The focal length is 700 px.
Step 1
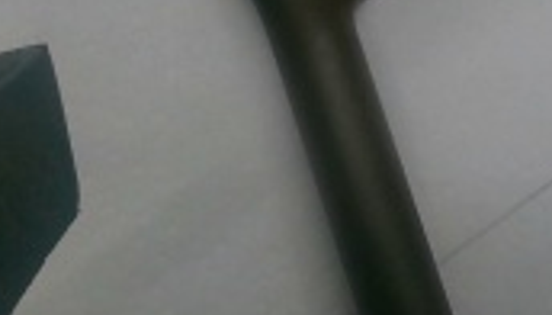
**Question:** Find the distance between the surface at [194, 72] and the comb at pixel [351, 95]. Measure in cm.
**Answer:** 3.6

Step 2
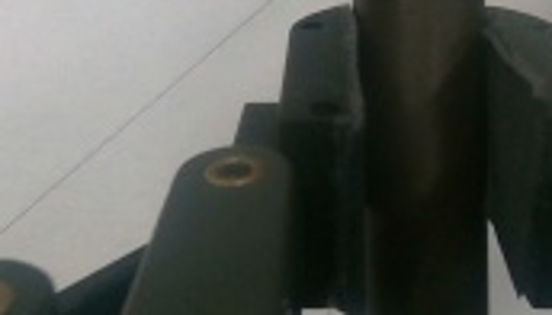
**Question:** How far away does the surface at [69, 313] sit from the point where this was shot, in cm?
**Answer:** 7.4

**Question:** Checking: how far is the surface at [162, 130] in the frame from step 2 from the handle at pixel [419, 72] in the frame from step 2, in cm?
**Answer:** 14.8

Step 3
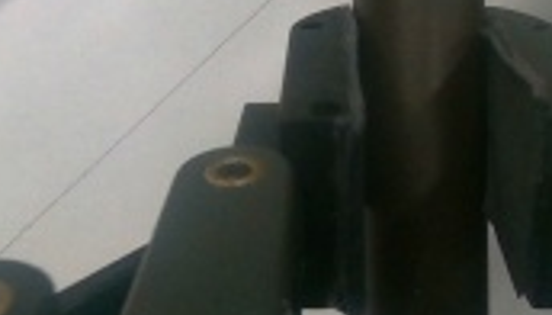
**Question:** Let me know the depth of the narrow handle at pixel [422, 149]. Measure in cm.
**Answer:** 10.2

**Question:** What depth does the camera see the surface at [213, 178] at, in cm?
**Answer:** 8.1

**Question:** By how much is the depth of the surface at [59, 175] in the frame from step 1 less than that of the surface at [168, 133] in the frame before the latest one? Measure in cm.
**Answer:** 14.8

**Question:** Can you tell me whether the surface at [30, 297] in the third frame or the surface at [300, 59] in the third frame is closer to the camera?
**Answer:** surface at [30, 297] in the third frame

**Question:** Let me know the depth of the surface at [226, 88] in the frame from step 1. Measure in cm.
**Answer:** 15.8

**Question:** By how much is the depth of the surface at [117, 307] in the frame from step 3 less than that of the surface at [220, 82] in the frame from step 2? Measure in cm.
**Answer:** 16.8

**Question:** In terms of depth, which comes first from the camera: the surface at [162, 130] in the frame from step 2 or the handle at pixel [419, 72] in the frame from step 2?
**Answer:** handle at pixel [419, 72] in the frame from step 2

